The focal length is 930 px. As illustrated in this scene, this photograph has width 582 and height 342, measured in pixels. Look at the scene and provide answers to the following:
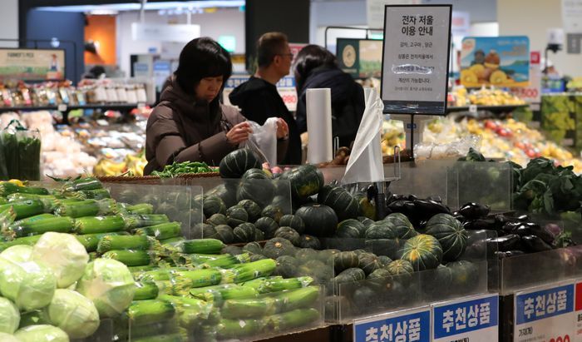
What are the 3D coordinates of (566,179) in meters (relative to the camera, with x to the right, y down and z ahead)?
(1.23, 0.04, 4.16)

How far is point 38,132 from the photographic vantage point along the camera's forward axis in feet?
13.5

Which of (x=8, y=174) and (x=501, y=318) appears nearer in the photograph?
(x=501, y=318)

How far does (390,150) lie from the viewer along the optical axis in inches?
307

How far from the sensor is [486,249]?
322 centimetres

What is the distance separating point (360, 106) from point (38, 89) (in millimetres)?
3501

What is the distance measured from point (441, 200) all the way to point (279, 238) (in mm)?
1049

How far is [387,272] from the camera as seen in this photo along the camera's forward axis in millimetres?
2836

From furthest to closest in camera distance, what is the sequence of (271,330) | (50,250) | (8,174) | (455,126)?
1. (455,126)
2. (8,174)
3. (271,330)
4. (50,250)

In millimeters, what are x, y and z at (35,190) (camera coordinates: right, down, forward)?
(-802, 60, 2932)

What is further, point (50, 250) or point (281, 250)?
point (281, 250)

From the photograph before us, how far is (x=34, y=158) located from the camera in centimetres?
397

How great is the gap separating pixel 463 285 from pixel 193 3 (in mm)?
14626

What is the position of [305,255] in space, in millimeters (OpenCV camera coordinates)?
(42, 242, 2691)

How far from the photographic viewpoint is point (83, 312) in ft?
6.43

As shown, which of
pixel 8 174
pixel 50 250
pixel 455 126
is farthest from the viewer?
pixel 455 126

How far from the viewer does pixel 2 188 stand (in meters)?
2.87

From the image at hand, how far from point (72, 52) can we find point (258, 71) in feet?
51.7

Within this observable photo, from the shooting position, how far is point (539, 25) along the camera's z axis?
57.9 feet

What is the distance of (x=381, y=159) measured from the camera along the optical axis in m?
3.53

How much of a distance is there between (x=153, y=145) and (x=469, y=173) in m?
1.59

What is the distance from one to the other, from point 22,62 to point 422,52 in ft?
19.9

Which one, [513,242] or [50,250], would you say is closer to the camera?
[50,250]
